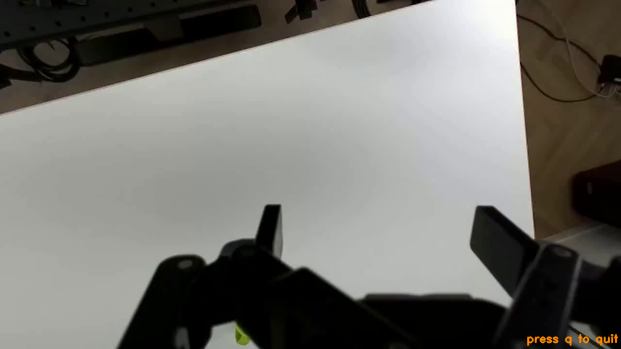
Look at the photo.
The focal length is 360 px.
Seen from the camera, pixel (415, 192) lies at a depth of 74 cm.
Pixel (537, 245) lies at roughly 13 cm from the camera.
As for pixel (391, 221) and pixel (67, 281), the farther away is pixel (391, 221).
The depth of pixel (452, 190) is 77 cm.
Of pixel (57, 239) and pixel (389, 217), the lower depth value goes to pixel (57, 239).
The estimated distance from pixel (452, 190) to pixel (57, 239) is 74 cm.
